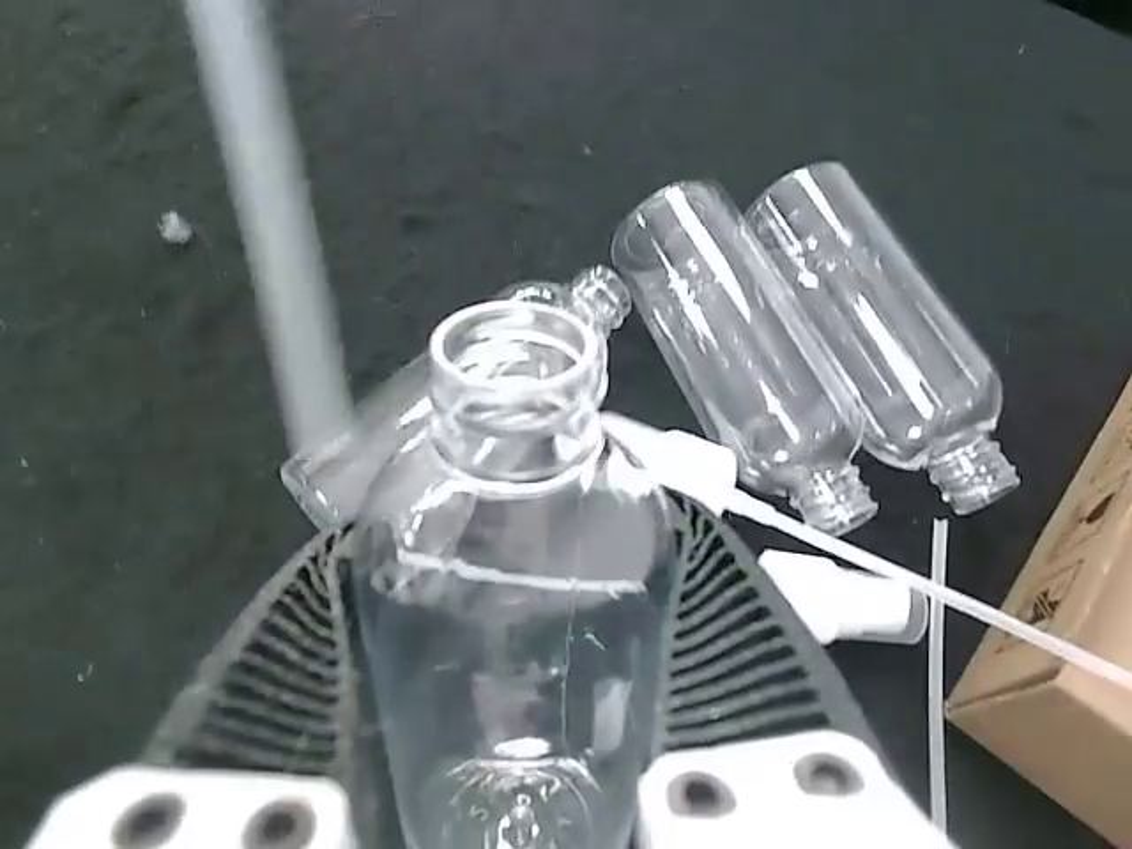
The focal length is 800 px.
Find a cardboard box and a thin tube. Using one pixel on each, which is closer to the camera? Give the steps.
Cardboard box: at (1058, 724), depth ≈ 17.9 cm
Thin tube: at (237, 62), depth ≈ 32.7 cm
Depths: 17.9 < 32.7
Answer: cardboard box
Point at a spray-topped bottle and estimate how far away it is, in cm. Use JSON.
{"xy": [328, 478], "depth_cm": 20.8}
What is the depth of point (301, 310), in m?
0.27
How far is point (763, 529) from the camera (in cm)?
23.3
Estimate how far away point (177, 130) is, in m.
0.31
